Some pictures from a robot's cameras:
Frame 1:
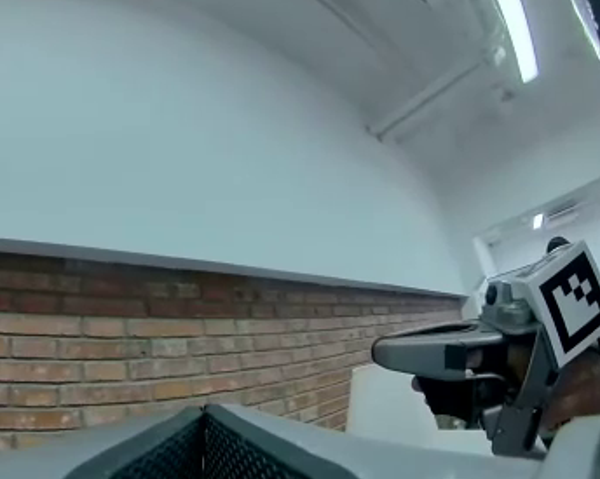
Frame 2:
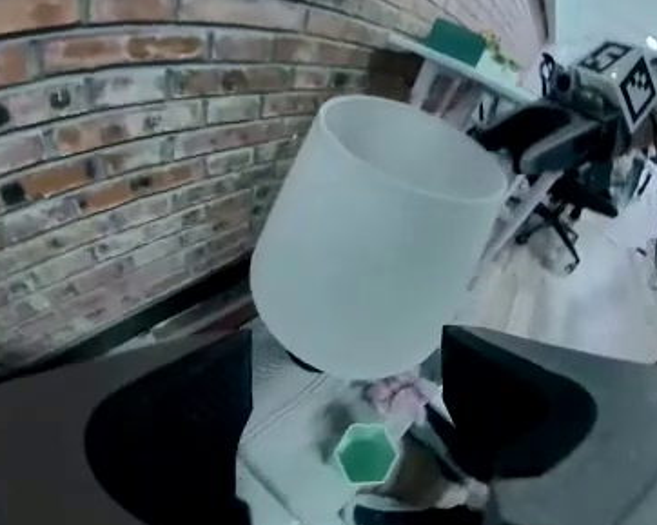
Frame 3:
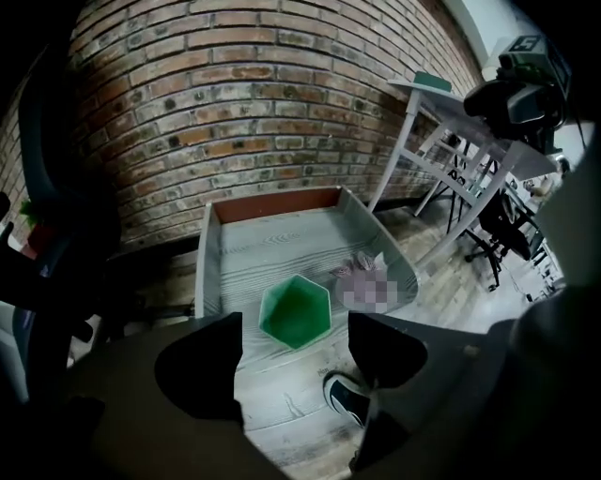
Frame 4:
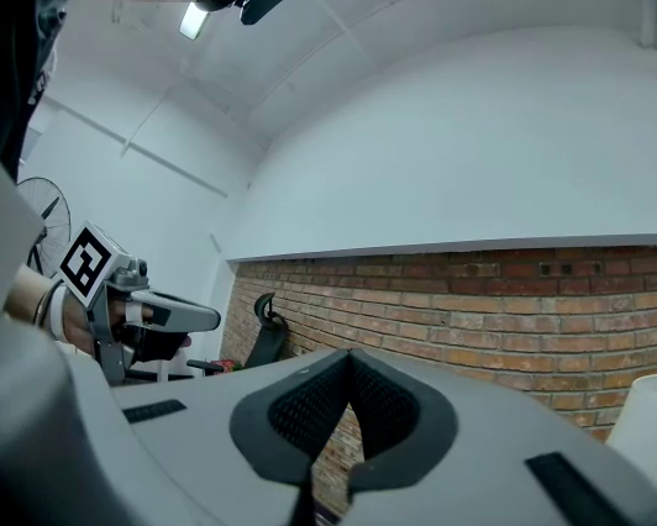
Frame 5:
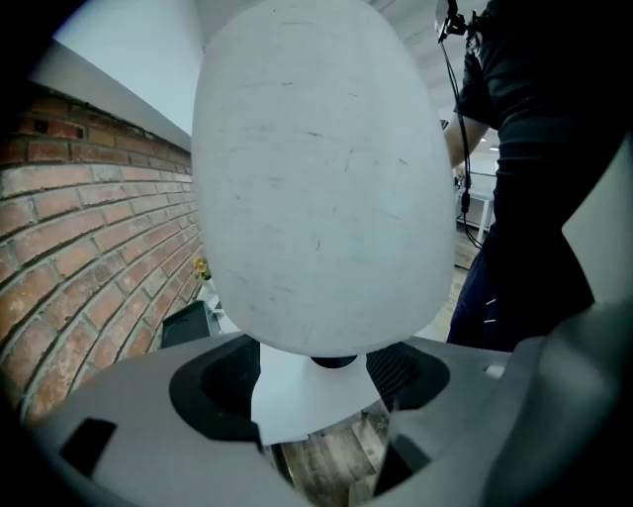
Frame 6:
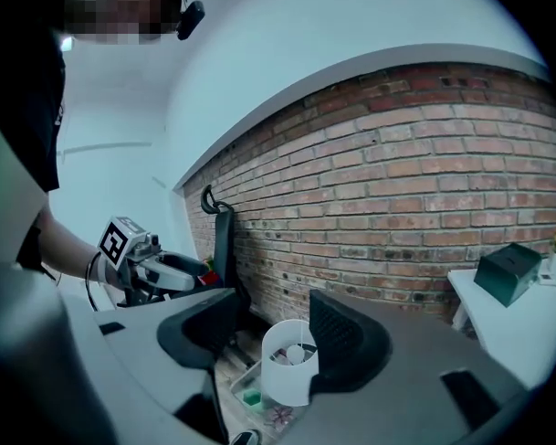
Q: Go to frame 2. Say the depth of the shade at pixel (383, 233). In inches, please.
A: ~6.5 inches
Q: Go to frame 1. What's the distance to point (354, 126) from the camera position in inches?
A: ~85.5 inches
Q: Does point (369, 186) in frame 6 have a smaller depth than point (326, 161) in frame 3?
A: yes
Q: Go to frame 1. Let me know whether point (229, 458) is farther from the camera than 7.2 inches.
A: no
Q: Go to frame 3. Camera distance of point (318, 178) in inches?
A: ~24.9 inches
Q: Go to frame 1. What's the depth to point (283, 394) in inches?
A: ~34.5 inches
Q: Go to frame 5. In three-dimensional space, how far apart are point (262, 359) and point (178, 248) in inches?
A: ~22.7 inches
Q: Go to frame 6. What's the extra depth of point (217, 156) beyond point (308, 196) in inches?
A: ~14.7 inches
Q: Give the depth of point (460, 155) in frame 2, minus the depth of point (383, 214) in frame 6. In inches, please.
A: -7.8 inches
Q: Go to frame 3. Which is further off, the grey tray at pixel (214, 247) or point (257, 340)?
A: the grey tray at pixel (214, 247)
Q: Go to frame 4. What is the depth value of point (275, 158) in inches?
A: ~76.7 inches
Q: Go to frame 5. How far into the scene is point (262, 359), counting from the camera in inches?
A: ~10.6 inches
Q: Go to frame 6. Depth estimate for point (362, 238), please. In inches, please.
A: ~18.9 inches
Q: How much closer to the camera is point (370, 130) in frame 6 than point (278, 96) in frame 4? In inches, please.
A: 53.7 inches
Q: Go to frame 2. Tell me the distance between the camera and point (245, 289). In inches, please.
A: ~34.5 inches
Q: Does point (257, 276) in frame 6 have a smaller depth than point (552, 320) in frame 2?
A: yes
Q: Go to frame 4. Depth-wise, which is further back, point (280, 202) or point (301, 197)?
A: point (280, 202)
